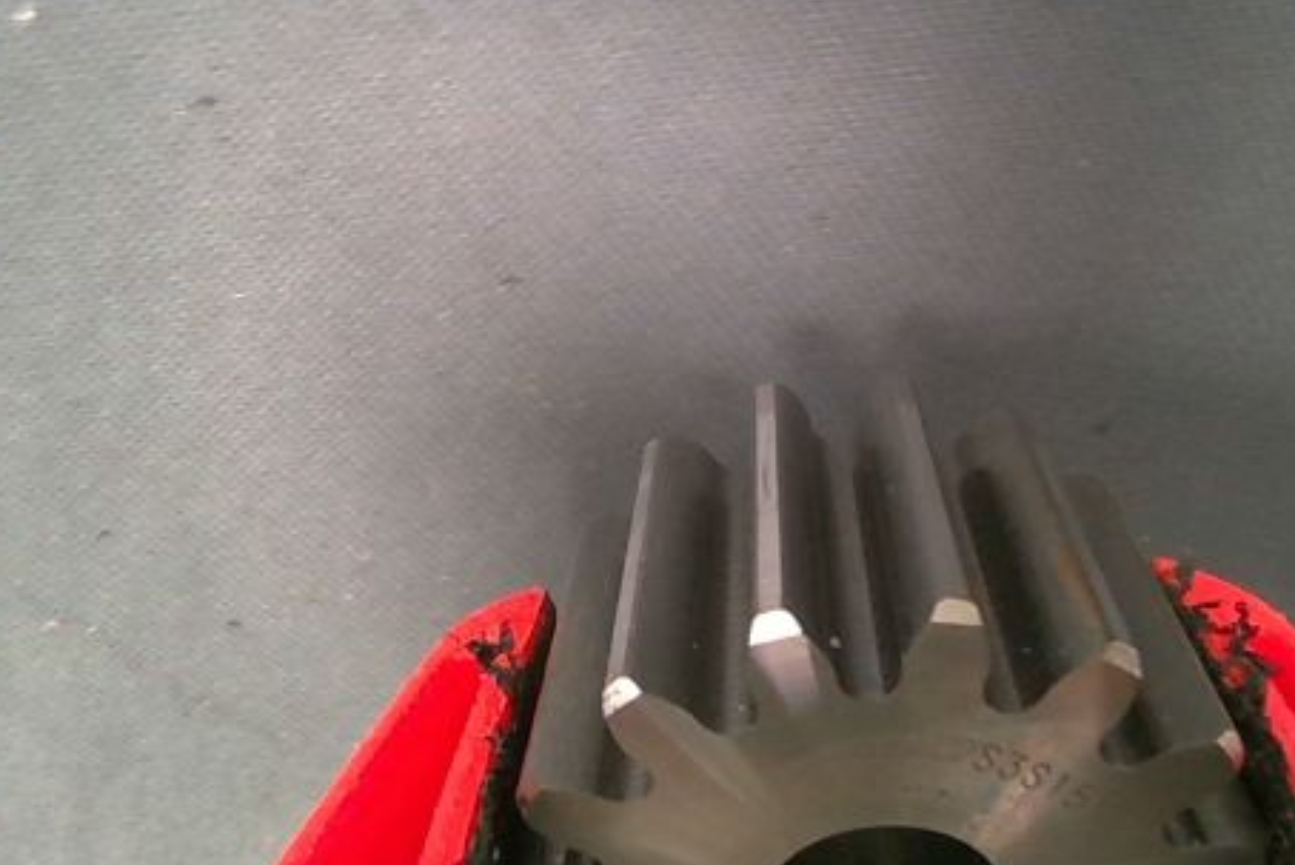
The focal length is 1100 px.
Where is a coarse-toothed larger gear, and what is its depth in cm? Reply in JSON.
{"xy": [914, 769], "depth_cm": 6.6}
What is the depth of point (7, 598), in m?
0.112
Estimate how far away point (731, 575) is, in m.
0.077
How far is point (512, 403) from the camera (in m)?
0.105
